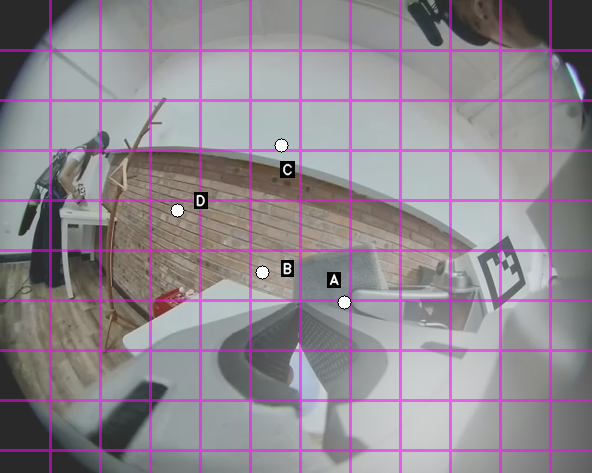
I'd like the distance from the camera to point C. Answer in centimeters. 61.5
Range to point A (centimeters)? 15.4
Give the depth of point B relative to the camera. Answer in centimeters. 74.9
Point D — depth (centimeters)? 76.8
